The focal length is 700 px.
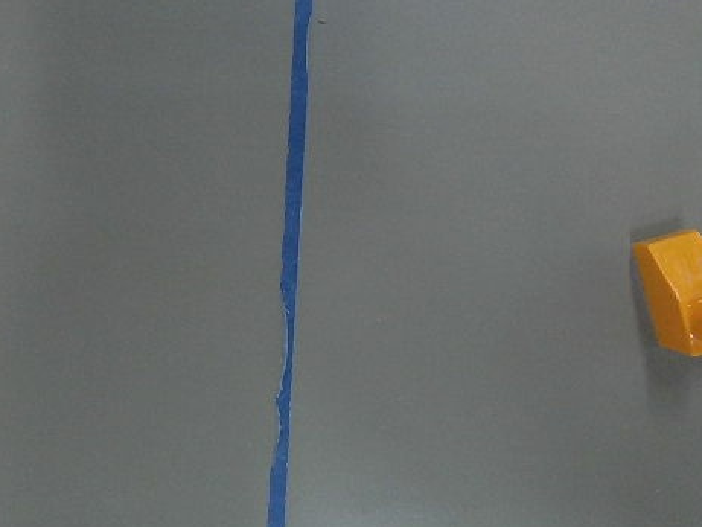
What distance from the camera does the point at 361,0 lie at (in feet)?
1.305

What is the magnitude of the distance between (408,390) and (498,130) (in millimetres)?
160

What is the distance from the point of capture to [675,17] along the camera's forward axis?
412 mm

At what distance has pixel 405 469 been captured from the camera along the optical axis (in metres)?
0.416

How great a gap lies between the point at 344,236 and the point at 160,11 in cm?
16.5

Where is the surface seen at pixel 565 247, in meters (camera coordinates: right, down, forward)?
(0.125, -0.010, 0.415)

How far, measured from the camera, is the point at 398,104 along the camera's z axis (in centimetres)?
40.3

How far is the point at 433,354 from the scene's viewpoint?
0.413m

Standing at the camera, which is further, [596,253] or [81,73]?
[596,253]

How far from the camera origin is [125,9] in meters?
0.388

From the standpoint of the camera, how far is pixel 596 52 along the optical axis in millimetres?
409

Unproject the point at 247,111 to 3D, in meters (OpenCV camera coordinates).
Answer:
(-0.059, -0.087, 0.397)

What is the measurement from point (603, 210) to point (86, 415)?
1.052ft

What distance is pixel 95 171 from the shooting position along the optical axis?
39.2 cm

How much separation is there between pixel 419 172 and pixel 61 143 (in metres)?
0.204

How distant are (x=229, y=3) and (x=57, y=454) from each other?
27.4 cm

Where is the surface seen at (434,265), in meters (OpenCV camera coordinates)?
(0.048, 0.001, 0.410)

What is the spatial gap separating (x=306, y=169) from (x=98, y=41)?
138 millimetres

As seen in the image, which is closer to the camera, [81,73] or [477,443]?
[81,73]

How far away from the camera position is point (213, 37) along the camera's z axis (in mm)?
393
